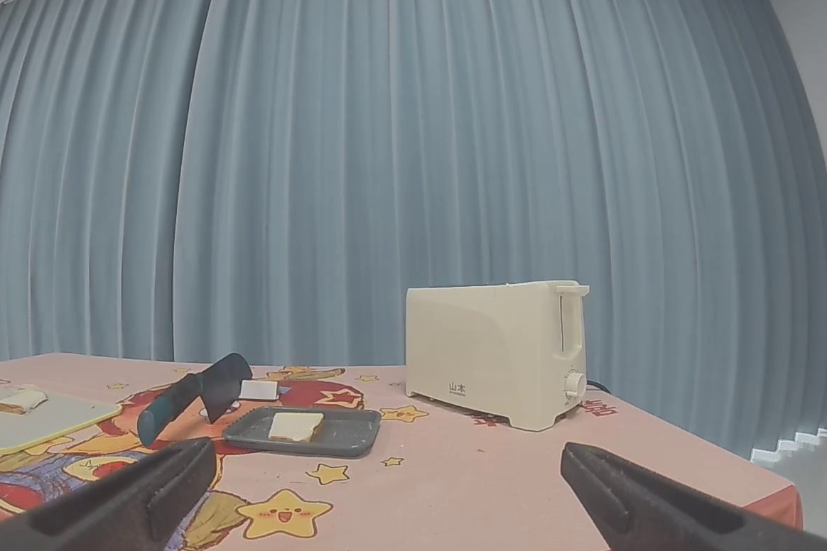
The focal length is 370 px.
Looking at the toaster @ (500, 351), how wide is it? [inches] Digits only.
5.8
